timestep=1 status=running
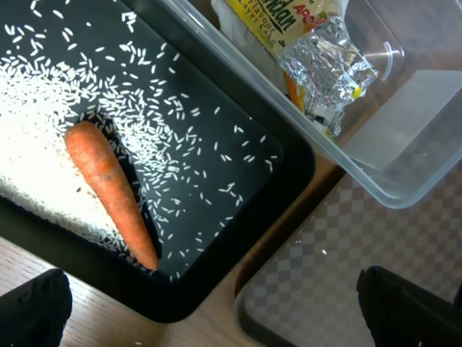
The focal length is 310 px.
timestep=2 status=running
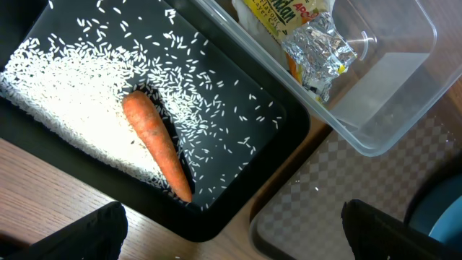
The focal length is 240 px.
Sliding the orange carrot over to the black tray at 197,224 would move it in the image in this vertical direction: down.
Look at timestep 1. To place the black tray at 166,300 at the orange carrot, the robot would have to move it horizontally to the left in the image.
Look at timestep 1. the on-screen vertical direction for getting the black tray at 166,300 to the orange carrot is up
